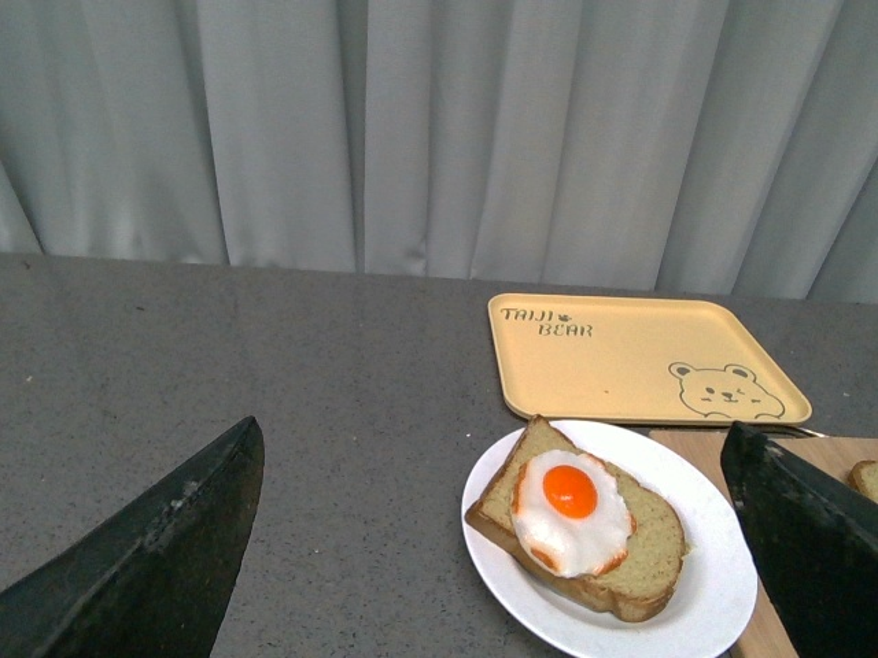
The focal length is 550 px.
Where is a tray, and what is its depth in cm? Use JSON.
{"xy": [613, 359], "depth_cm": 61.1}
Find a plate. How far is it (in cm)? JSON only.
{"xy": [708, 610], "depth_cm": 34.5}
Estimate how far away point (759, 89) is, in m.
0.615
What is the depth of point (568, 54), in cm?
58.0
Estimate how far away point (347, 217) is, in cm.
70.4
